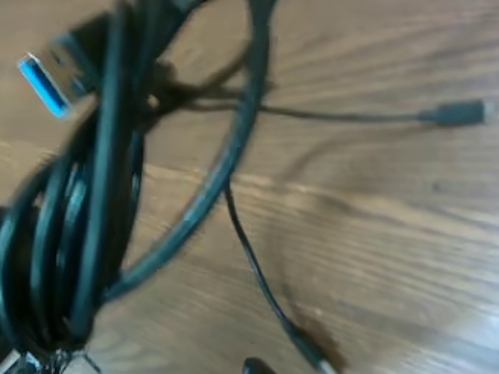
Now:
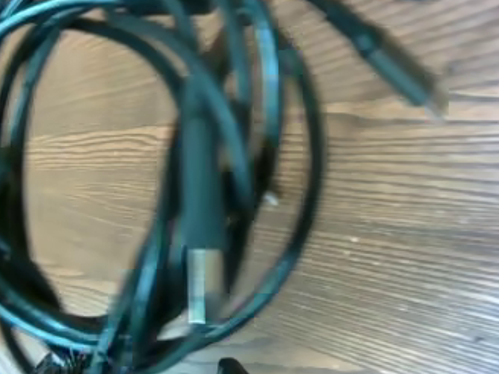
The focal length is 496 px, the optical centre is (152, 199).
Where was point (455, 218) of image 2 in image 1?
[414, 312]
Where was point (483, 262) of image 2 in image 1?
[429, 354]
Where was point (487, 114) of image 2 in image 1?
[459, 230]
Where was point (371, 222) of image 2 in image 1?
[339, 300]
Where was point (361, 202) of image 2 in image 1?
[333, 280]
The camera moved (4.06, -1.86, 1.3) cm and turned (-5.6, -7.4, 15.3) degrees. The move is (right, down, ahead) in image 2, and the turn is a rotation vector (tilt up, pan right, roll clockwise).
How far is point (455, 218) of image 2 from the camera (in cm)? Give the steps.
Match in image 1: (414, 312)
Lens distortion: small
Corrected for the turn = (414, 312) rotated by (5.6, 7.4, -15.3) degrees = (515, 183)
Disparity in x = 515 - 455 = 60 px
Pixels from centre = 515 - 152 = 363 px
Depth = (focal length · move right - pixels from centre · move ahead) / disparity = (496 · 4.06 - 363 · 1.3) / 60 = (2013.76 - 471.9) / 60 = 1541.86 / 60 = 25.7 cm
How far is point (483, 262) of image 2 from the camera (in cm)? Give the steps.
Match in image 1: (429, 354)
Lens distortion: small
Corrected for the turn = (429, 354) rotated by (5.6, 7.4, -15.3) degrees = (541, 222)
Disparity in x = 541 - 483 = 58 px
Pixels from centre = 541 - 152 = 389 px
Depth = (focal length · move right - pixels from centre · move ahead) / disparity = (496 · 4.06 - 389 · 1.3) / 58 = (2013.76 - 505.7) / 58 = 1508.06 / 58 = 26.0 cm
